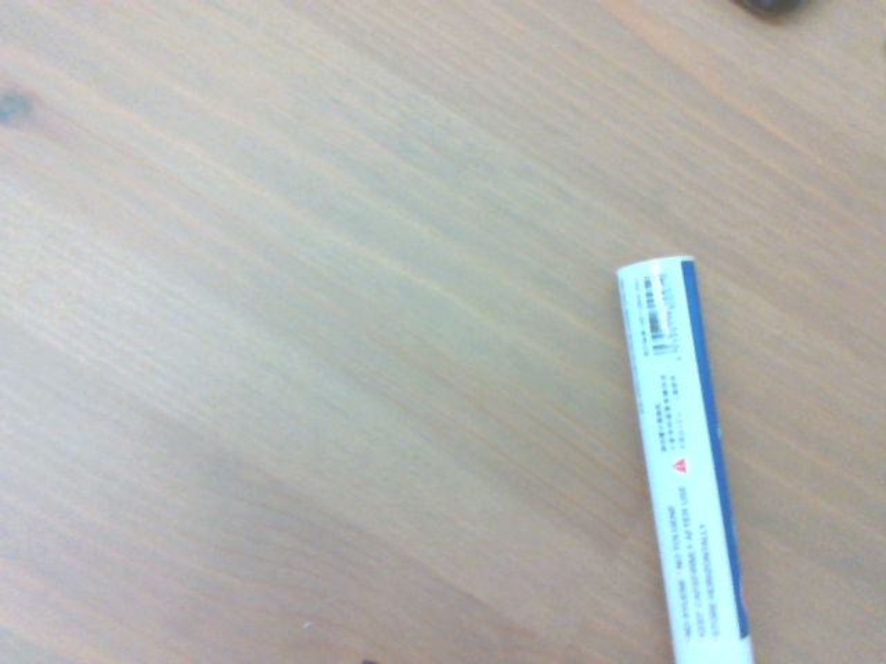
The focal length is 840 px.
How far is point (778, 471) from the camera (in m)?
0.199
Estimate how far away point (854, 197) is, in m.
0.205
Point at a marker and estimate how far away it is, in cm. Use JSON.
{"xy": [659, 289], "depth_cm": 18.5}
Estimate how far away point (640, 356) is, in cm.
18.7
